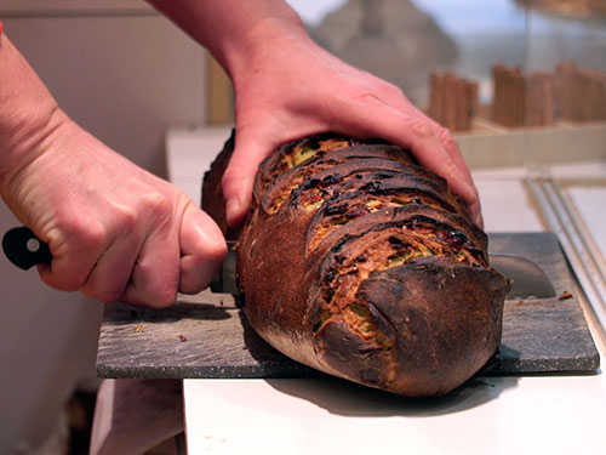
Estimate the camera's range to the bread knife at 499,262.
about 95.7 cm
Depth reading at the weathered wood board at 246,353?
about 87.4 cm
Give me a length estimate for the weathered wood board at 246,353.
about 29.0 cm
